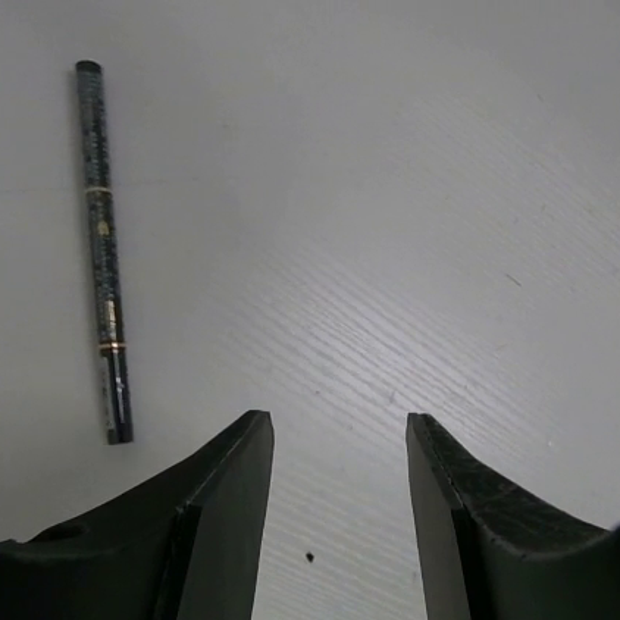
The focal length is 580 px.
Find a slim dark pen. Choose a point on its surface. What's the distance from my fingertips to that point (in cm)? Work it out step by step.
Where the fingertips would meet: at (338, 423), depth ~ 14.9 cm
Slim dark pen: at (102, 250), depth ~ 21.0 cm
Ahead = object depth - fingertip depth = 21.0 - 14.9 = 6.1 cm
Right of the fingertips ~ -8.9 cm
Down from the fingertips ~ -5.7 cm
Distance = sqrt(ahead**2 + right**2 + down**2) = sqrt(6.1**2 + (-8.9)**2 + (-5.7)**2) = 12.2 cm
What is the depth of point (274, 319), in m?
0.238
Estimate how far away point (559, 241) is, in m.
0.297
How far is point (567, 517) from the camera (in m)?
0.080
